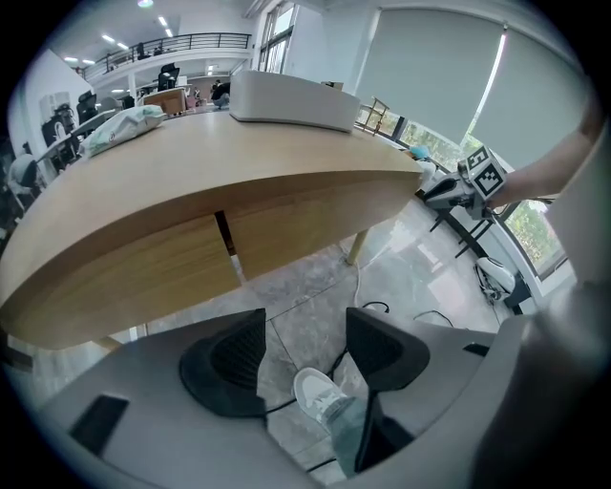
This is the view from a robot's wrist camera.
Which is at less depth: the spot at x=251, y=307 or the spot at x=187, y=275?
the spot at x=187, y=275
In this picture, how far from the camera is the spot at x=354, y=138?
24.2 centimeters
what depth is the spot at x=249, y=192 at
7.8 centimeters
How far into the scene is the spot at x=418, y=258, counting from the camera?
75.6 centimeters
